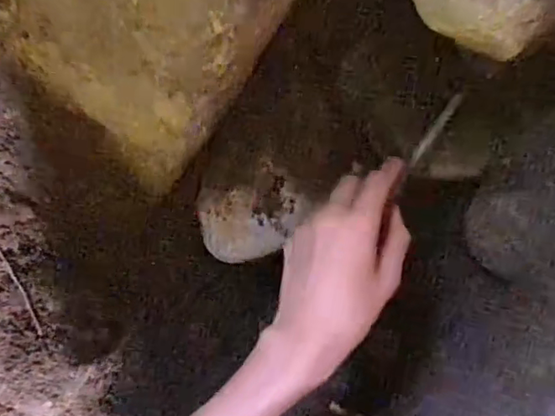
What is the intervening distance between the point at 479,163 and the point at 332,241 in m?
0.197

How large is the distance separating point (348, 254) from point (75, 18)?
23.6cm

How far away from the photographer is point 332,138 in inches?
18.74

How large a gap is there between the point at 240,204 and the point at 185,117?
0.088 m

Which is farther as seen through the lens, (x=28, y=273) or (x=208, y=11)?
(x=28, y=273)

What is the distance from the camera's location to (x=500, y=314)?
1.768ft

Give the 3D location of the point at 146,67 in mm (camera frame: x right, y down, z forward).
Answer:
(-88, -92, 386)

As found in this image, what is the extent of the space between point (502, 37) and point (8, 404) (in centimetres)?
47.9

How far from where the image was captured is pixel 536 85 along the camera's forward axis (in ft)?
1.574

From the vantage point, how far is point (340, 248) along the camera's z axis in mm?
382

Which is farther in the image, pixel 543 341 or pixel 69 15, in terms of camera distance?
pixel 543 341

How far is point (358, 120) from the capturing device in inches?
18.72

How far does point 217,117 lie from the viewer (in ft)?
1.425

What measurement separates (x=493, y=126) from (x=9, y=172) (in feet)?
1.339

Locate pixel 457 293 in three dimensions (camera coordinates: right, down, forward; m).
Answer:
(0.169, 0.083, 0.549)

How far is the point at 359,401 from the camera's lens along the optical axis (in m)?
0.559

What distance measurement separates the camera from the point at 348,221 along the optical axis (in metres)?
0.384

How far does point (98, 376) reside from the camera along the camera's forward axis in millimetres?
508

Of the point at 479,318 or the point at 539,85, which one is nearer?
the point at 539,85

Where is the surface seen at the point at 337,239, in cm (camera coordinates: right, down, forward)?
(3.9, 2.2, 38.3)

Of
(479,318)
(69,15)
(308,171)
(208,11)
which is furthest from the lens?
(479,318)

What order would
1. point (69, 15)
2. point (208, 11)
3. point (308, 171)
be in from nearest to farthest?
point (208, 11) → point (69, 15) → point (308, 171)

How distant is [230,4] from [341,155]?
17.2cm
